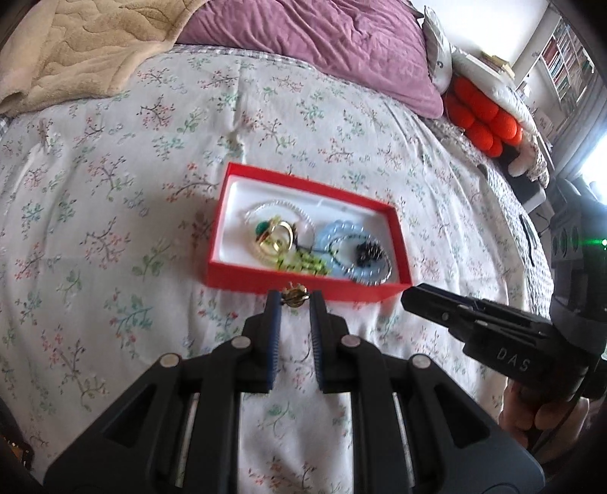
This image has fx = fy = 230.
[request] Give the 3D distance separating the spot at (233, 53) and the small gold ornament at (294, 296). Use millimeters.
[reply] 467 mm.
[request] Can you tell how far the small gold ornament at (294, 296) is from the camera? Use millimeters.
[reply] 120 mm.
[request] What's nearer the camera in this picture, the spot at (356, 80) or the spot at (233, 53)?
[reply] The spot at (233, 53).
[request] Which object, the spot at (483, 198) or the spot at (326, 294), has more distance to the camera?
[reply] The spot at (483, 198).
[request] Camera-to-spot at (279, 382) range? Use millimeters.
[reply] 168 mm.
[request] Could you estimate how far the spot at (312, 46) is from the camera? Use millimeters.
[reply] 420 mm.
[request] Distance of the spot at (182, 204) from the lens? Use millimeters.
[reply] 207 mm.
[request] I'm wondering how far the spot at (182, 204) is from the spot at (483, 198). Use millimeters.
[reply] 618 mm.
